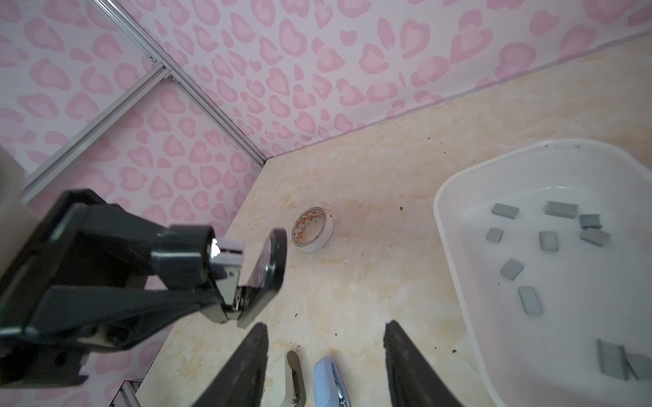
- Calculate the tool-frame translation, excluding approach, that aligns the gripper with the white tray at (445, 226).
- right 5.7in and down 2.1in
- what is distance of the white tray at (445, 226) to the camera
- approx. 10.5in
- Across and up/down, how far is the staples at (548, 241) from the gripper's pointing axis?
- right 9.6in and down 2.2in
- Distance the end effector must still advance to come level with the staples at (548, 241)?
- approx. 5.4in
